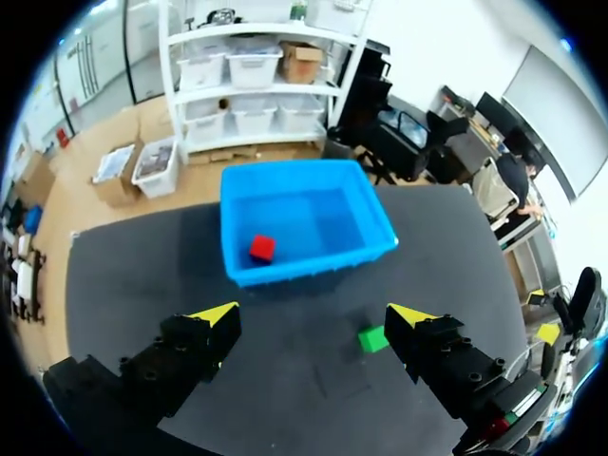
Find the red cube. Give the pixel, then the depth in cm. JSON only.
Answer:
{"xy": [263, 247], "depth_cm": 26.5}

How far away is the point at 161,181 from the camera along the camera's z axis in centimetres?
98.6

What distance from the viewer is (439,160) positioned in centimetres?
163.5

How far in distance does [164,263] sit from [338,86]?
4.953ft

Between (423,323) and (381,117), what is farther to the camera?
(381,117)

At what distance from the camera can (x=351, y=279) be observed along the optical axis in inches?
11.91

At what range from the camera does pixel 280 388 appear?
0.666 ft

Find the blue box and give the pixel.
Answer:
[313,269]

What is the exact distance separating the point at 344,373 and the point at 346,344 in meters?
0.045

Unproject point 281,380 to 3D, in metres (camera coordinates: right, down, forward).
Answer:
(-0.041, 0.194, 0.209)

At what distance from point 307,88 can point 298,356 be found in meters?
1.312

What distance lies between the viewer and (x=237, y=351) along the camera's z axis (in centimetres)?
21.6

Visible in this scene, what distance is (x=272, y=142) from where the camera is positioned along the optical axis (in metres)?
1.487

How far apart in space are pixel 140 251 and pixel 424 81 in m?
2.497

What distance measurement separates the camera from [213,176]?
1.245m

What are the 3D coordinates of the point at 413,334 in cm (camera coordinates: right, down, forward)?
(4.4, 4.5, 7.2)

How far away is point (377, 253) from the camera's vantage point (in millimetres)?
274

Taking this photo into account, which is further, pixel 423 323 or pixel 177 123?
pixel 177 123
